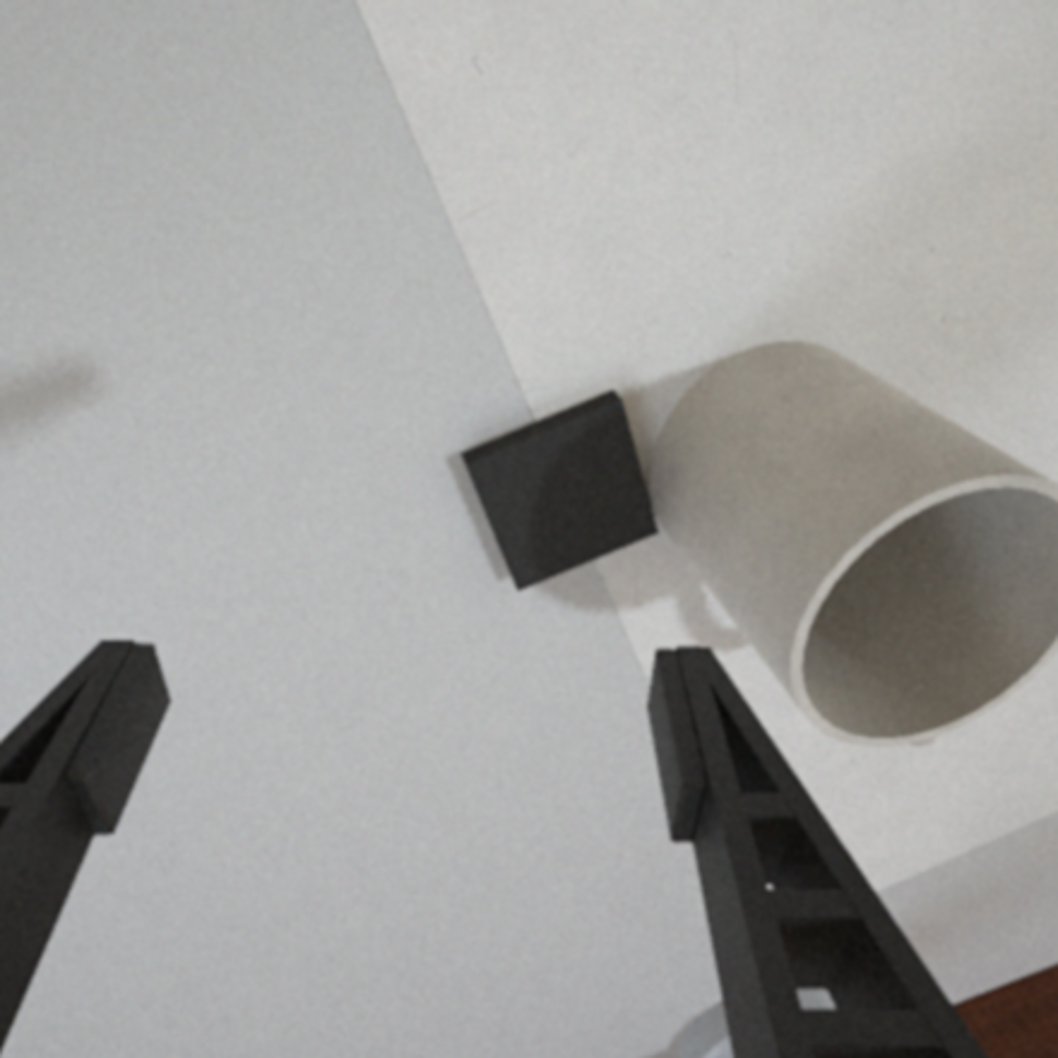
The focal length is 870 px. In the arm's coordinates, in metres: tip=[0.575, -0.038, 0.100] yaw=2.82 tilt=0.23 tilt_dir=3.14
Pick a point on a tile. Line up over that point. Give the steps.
Tile: at (563, 489)
Spot straight below the gripper: (328, 282)
Gap right in the image ≈ 0.065 m
Gap up in the image ≈ -0.064 m
Image right, in the arm's axes = (cos(yaw), sin(yaw)) = (cos(2.82), sin(2.82)) = (-0.949, 0.316)
Image up, in the arm's axes = (-sin(yaw), cos(yaw)) = (-0.316, -0.949)
Move = gap right × image right + gap up × image up = 0.065 × (-0.949, 0.316) + (-0.064) × (-0.316, -0.949) = (-0.041, 0.081) m
Target = tip + move = (0.575, -0.038) + (-0.041, 0.081) = (0.534, 0.043) m
Length of the move = √((-0.041)² + 0.081²) = 0.091 m
Lined up before the move (within 0.02 m)? 0.091 ≥ 0.02, so no
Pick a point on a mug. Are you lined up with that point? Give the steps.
Mug: at (828, 484)
Spot straight below the gripper: (328, 282)
Gap right in the image ≈ 0.111 m
Gap up in the image ≈ -0.035 m
Image right, in the arm's axes = (cos(yaw), sin(yaw)) = (cos(2.82), sin(2.82)) = (-0.949, 0.316)
Image up, in the arm's axes = (-sin(yaw), cos(yaw)) = (-0.316, -0.949)
Move = gap right × image right + gap up × image up = 0.111 × (-0.949, 0.316) + (-0.035) × (-0.316, -0.949) = (-0.094, 0.068) m
Target = tip + move = (0.575, -0.038) + (-0.094, 0.068) = (0.481, 0.030) m
Length of the move = √((-0.094)² + 0.068²) = 0.116 m
Lined up (within 0.02 m)? 0.116 ≥ 0.02, so no
